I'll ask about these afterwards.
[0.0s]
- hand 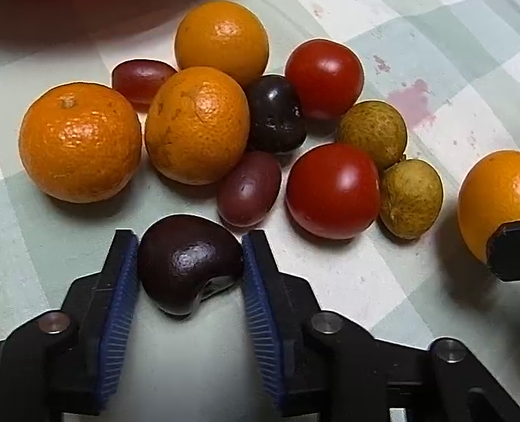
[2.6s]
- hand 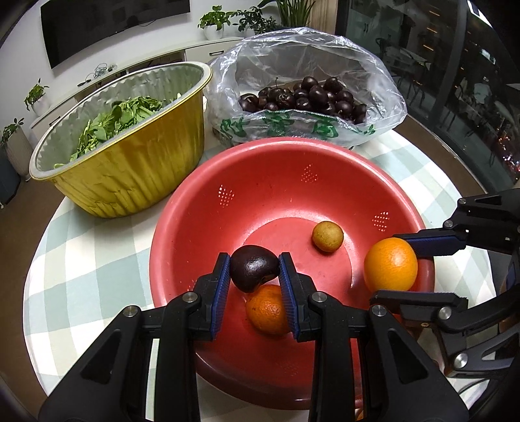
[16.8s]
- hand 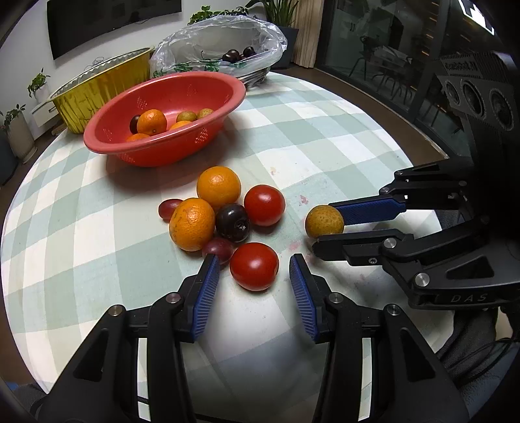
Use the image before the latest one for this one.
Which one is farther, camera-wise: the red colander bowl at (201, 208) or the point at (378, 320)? The red colander bowl at (201, 208), it's more distant.
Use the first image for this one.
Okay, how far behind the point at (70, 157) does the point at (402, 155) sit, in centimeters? 4.3 centimetres.
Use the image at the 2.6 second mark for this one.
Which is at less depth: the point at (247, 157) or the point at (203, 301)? the point at (203, 301)
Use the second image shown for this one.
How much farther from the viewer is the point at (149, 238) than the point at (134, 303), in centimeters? The point at (149, 238) sits 3.9 centimetres further back.
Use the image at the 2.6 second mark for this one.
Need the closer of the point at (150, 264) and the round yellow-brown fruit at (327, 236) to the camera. The point at (150, 264) is closer to the camera.
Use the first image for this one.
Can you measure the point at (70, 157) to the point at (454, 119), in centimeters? I'd say 17.2 centimetres.
